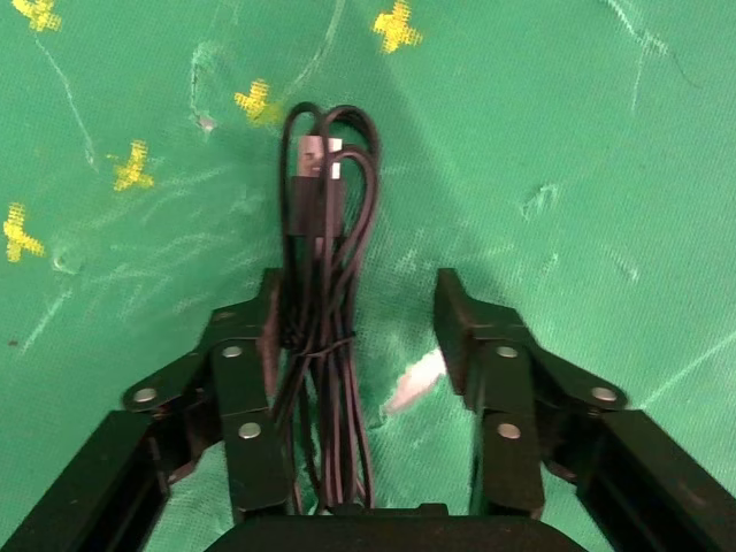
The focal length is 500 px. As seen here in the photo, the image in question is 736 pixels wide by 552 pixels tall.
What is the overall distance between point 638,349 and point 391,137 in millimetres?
112

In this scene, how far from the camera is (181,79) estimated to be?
0.163 meters

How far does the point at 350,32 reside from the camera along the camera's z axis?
0.170 meters

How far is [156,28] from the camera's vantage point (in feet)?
0.532

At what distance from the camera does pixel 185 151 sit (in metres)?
0.163

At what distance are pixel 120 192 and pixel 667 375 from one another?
19.6 cm

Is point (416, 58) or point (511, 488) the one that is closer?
point (511, 488)

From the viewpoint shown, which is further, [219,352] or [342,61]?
[342,61]

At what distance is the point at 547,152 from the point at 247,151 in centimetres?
10.2

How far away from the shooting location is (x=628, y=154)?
0.180m

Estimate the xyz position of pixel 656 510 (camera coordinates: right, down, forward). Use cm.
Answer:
(4.8, 3.9, 8.7)

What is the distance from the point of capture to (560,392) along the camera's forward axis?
0.366ft

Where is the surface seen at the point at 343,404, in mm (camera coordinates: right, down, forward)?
(-8, 41, 159)

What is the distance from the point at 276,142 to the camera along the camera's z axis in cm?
16.7

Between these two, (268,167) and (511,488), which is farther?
(268,167)

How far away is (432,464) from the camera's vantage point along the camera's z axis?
0.172 m

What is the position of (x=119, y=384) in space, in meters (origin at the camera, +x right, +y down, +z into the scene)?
(-0.082, 0.036, 0.159)

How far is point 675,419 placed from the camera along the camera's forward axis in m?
0.180

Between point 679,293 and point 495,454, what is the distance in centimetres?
12.7

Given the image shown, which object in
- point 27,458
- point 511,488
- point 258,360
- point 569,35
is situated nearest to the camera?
point 511,488

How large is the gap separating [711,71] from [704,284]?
0.244ft

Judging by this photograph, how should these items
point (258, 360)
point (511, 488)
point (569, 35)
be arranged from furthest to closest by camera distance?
1. point (569, 35)
2. point (258, 360)
3. point (511, 488)

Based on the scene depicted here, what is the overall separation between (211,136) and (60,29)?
0.060 metres
